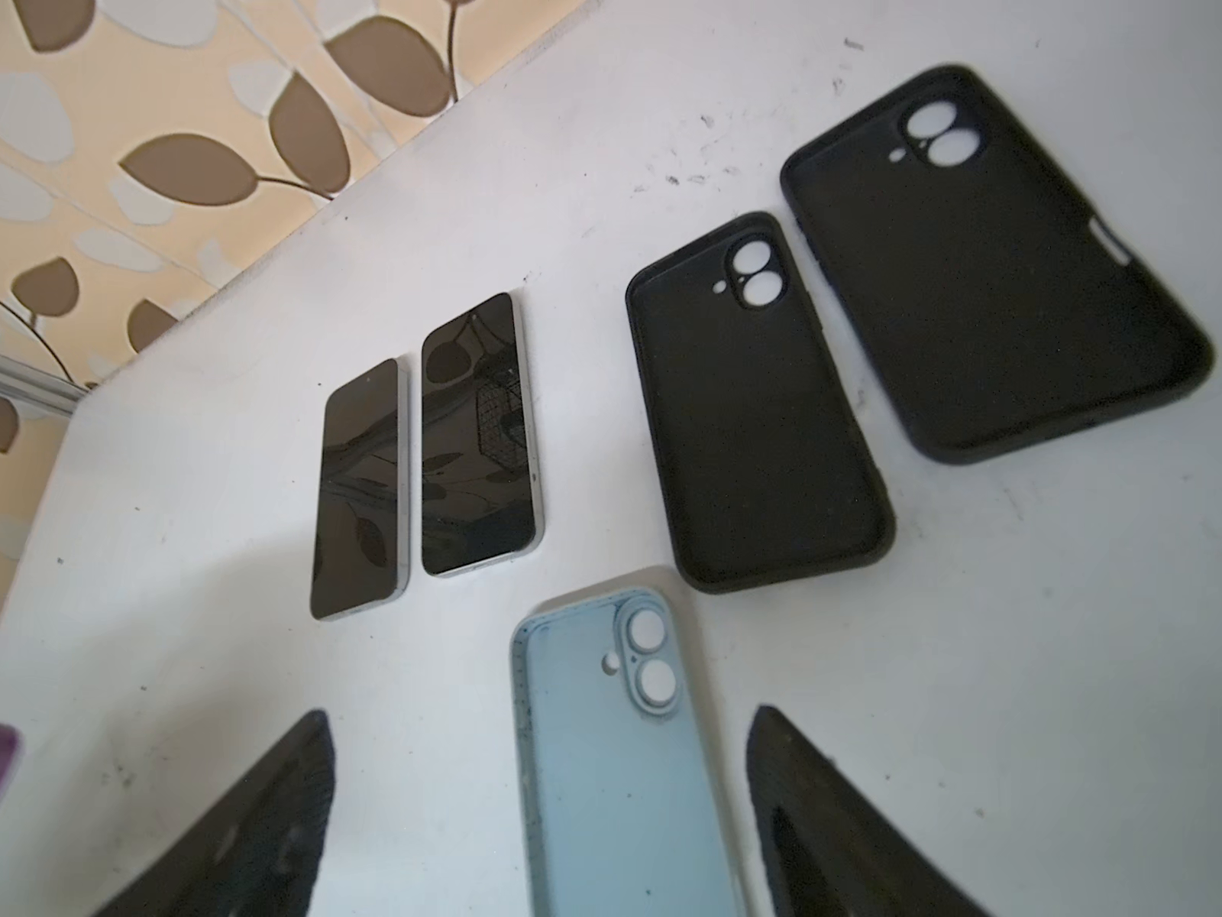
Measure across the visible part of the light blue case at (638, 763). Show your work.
Physical span ≈ 7.4 cm
Edges: (521, 792), (703, 748)
Span in pixels = √((703 - 521)² + (792 - 748)²) = 187 px
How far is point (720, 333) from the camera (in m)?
0.23
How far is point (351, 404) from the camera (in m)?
0.34
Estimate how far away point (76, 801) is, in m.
0.36
